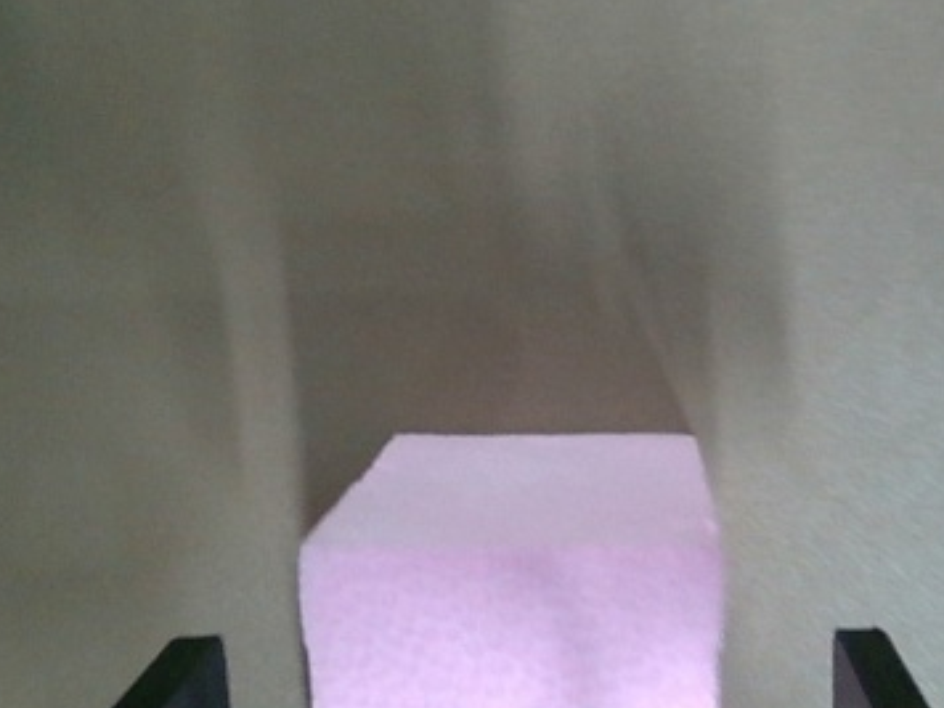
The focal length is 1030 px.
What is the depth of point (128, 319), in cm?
20.4
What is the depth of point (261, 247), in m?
0.201
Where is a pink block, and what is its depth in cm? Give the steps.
Location: (515, 595)
Edge pixels: (311, 670), (717, 670)
Size in pixels = 717 - 311 = 406 px
Physical size ~ 5.6 cm
Distance from the camera = focal length * physical size / size in pixels = 1030 * 5.6 / 406 = 14.2 cm
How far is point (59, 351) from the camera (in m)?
0.205
